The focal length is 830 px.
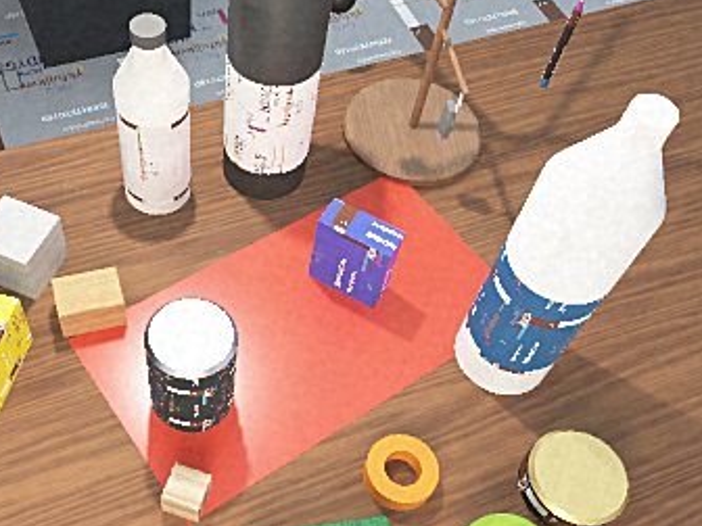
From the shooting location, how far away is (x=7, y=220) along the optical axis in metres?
0.736

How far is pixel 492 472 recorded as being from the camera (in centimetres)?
73.1

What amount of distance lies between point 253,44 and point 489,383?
364 millimetres

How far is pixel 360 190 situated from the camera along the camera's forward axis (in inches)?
35.26

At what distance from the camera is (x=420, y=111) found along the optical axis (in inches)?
36.23

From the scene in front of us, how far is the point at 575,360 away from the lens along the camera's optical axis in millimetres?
813

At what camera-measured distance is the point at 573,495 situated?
2.274 ft

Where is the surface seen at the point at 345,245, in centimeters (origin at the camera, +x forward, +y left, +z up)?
(75.9, 0.6, 1.6)

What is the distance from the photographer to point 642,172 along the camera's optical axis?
571 mm

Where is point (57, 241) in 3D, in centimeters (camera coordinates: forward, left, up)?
(75.9, 27.5, 2.1)

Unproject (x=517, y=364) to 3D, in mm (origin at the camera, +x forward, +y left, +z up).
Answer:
(733, -141, -88)

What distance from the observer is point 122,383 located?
72.3 cm

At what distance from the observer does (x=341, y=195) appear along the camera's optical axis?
0.889 m

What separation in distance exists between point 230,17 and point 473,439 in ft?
1.388
